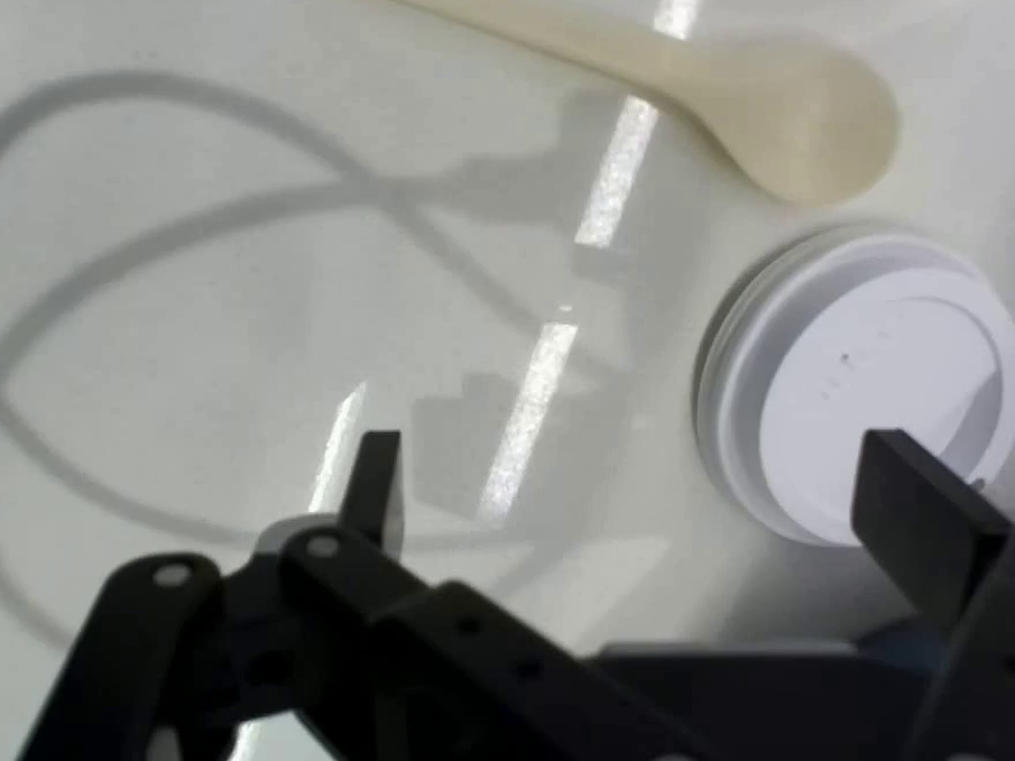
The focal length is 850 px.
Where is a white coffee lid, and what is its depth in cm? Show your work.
Location: (867, 336)
Opposite edges: (702, 451), (1006, 311)
Span in the image = √((1006 − 702)² + (451 − 311)²) = 335 px
Physical span ≈ 9.4 cm
Distance = focal length × physical span / span in the image = 850 × 9.4 / 335 = 23.9 cm
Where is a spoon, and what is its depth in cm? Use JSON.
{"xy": [786, 96], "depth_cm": 20.1}
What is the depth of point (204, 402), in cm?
20.8
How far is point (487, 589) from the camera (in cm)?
23.8
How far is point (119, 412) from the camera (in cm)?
20.6
